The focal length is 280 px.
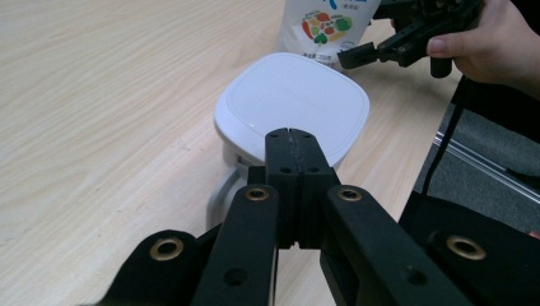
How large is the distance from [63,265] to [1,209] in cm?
7.0

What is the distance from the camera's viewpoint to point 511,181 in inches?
46.62

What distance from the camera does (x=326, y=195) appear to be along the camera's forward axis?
0.256ft

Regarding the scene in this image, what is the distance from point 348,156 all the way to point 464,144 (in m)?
1.283

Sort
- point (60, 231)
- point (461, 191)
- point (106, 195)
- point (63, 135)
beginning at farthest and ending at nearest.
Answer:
1. point (461, 191)
2. point (63, 135)
3. point (106, 195)
4. point (60, 231)

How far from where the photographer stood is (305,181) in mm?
85

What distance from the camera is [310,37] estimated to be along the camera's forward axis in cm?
31.9

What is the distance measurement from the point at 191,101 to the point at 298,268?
200 mm

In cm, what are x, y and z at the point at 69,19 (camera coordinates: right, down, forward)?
(-25.7, -17.1, 35.2)

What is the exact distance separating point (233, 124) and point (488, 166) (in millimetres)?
1452

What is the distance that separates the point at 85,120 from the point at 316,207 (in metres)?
0.267

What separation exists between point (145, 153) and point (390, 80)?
320 millimetres

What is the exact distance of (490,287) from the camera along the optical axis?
51mm

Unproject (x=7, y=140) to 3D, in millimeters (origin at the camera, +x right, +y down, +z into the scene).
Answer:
(-230, -11, 240)

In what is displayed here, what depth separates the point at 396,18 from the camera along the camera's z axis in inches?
12.53

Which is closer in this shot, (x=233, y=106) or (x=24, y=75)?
(x=233, y=106)

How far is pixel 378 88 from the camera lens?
14.25 inches

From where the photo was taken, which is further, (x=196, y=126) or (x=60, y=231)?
(x=196, y=126)

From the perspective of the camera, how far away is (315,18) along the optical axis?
300 millimetres

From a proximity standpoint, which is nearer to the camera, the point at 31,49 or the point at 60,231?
the point at 60,231

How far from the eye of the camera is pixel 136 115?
10.95 inches

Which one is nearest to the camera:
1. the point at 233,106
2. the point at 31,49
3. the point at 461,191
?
the point at 233,106

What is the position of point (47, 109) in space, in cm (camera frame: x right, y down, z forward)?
(-21.6, -4.3, 26.7)
